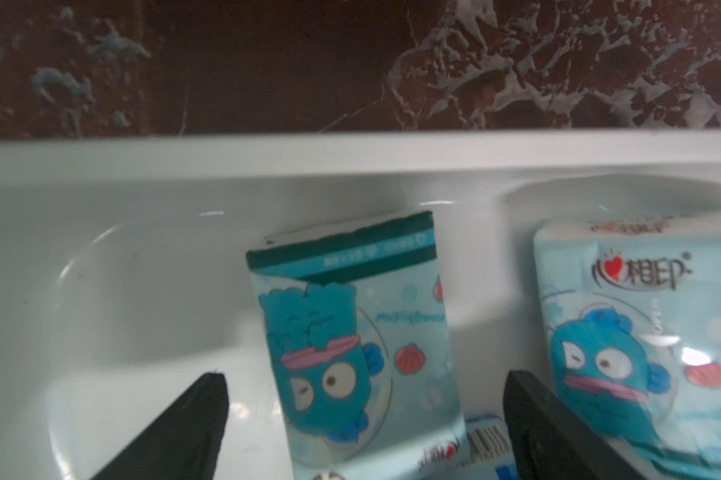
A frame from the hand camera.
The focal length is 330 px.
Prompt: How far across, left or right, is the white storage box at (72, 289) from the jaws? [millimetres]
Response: Left 92 millimetres.

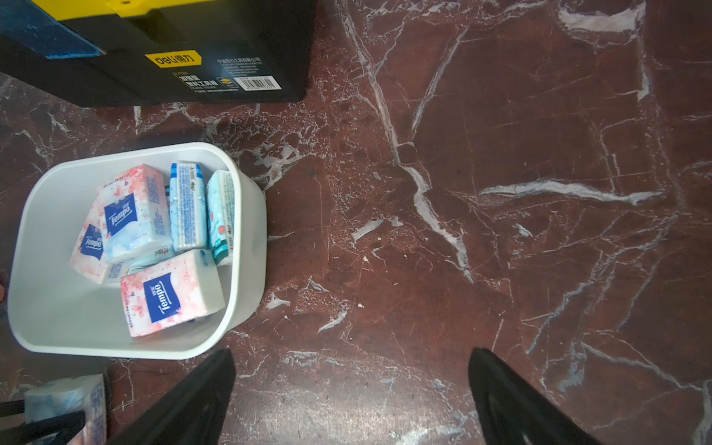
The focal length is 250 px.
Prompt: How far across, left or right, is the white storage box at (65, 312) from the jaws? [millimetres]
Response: Left 300 millimetres.

